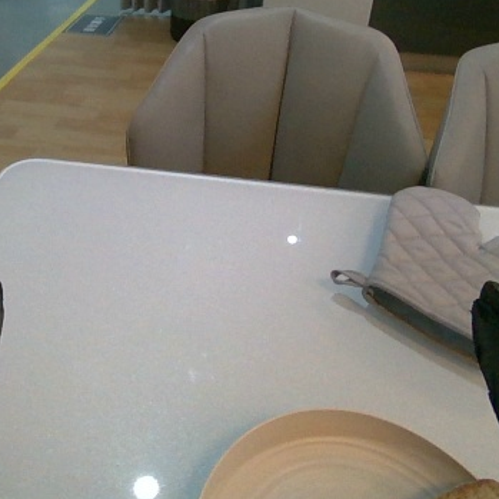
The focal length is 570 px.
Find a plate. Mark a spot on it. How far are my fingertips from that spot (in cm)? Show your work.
Where the fingertips would meet: pixel (232, 295), depth: about 10.2 cm
Plate: pixel (328, 461), depth: about 43.3 cm
Forward = object depth - fingertip depth = 43.3 - 10.2 = 33.1 cm
Right of the fingertips: about 10.3 cm
Down from the fingertips: about 19.7 cm
Straight-line distance = sqrt(forward^2 + right^2 + down^2) = sqrt(33.1^2 + 10.3^2 + 19.7^2) = 39.9 cm
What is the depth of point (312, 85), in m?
0.856
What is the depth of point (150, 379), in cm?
50.4
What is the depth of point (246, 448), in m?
0.418
